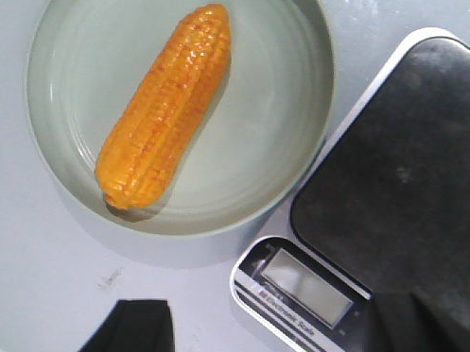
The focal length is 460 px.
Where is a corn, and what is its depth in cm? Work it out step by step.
Pixel: (165, 108)
Edges: (137, 90), (200, 123)
Apparent size = √((200 - 137)² + (123 - 90)²) = 71 px
Real size ≈ 4.1 cm
Distance = focal length × real size / apparent size = 460 × 4.1 / 71 = 26.6 cm
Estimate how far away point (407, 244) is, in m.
0.261
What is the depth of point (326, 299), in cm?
27.9
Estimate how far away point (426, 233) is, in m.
0.259
